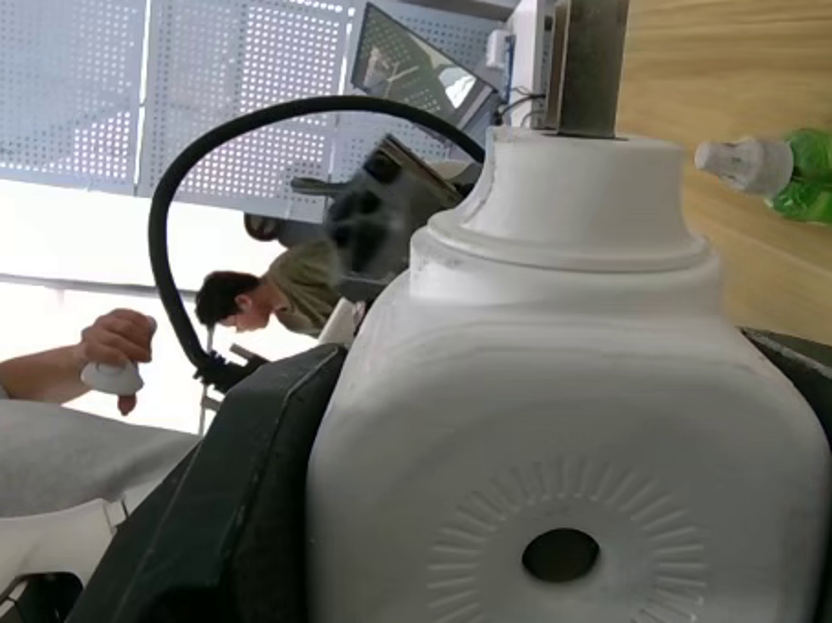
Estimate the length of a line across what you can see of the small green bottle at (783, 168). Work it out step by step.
True size ≈ 4.1 cm
Opposite edges: (783, 140), (783, 215)
Apparent size = 215 - 140 = 75 px
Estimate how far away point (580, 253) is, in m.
0.073
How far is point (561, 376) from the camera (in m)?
0.068
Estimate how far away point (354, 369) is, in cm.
7.7
